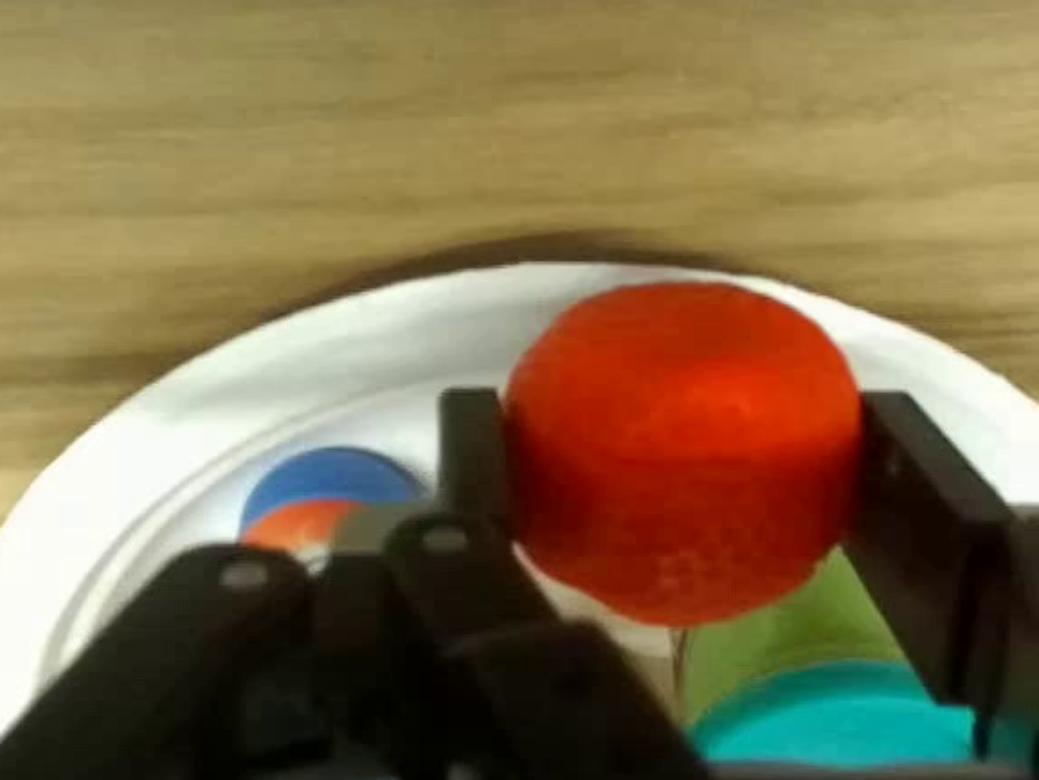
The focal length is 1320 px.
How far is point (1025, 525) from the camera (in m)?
0.128
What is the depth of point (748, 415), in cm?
15.0
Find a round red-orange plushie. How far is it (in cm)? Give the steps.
Position in the image: (677, 388)
Edge pixels: (683, 283), (683, 625)
Size in the image = 625 − 283 = 342 px
True size ≈ 4.2 cm
Depth = focal length × true size ÷ size in the image = 1320 × 4.2 ÷ 342 = 16.2 cm
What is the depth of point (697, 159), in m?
0.200
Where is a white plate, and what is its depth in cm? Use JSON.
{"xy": [326, 379], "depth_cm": 20.5}
